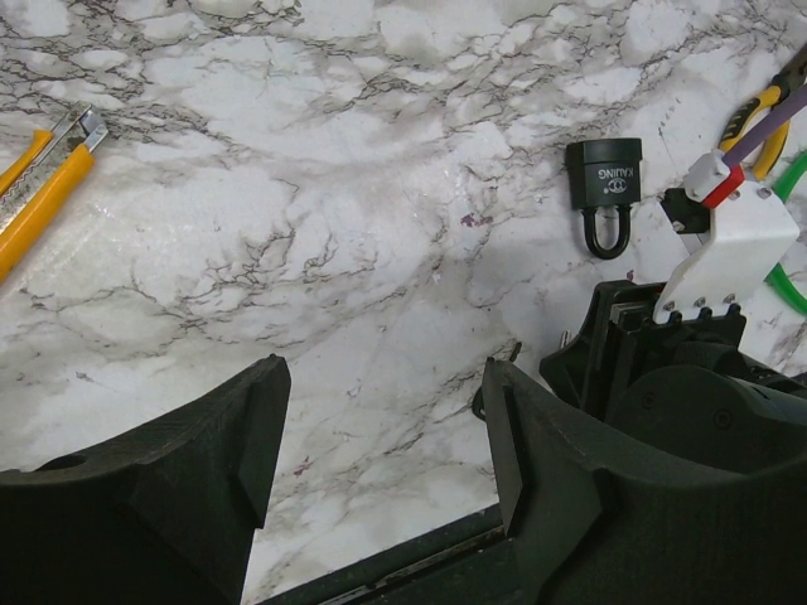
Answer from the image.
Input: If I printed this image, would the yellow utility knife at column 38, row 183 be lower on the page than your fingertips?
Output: No.
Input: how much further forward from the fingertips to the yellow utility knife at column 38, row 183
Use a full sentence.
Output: Looking down the gripper's axis, the fingertips are behind the yellow utility knife at column 38, row 183 by 13 centimetres.
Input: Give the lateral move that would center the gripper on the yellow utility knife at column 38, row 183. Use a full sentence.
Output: The lateral move that lines the hand up with the yellow utility knife at column 38, row 183 is 18 centimetres to the left.
